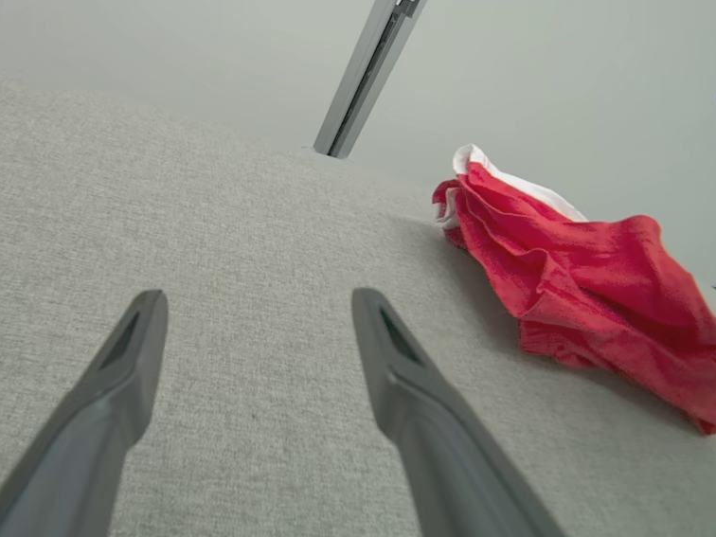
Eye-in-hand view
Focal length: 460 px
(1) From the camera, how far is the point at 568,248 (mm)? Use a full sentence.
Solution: Seen from the camera, the point at 568,248 lies at a depth of 296 mm.
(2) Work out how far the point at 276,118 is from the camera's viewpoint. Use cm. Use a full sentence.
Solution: From the lens, the point at 276,118 is about 74.4 cm away.
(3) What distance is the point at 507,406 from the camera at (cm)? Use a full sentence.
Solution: Seen from the camera, the point at 507,406 lies at a depth of 24.9 cm.
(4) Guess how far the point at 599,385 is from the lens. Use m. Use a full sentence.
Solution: From where the picture was taken, the point at 599,385 is about 0.303 m away.
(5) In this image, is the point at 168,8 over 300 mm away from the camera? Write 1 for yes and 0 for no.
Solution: 1
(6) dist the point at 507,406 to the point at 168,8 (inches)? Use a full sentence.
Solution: distance from the point at 507,406 to the point at 168,8 is roughly 25.9 in
